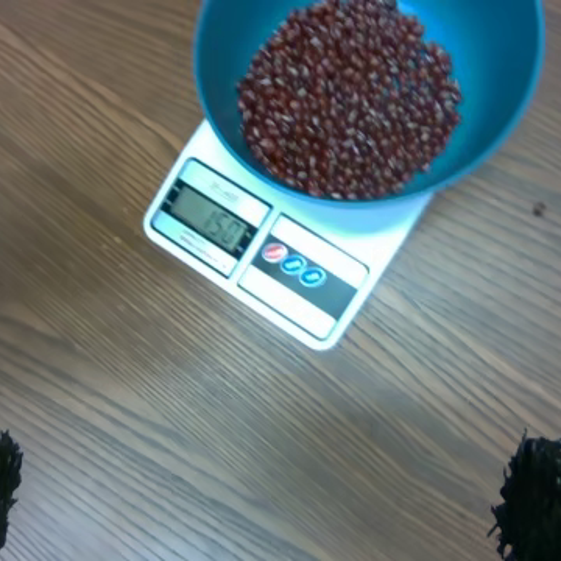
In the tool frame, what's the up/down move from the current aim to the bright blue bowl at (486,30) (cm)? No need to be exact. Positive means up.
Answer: 8
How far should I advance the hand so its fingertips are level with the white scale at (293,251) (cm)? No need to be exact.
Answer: 23
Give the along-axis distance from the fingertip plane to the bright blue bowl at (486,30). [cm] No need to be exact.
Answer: 23
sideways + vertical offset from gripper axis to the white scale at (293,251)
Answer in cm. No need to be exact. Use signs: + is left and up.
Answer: [-2, -5]
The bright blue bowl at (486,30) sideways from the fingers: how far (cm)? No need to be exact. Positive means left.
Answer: -12
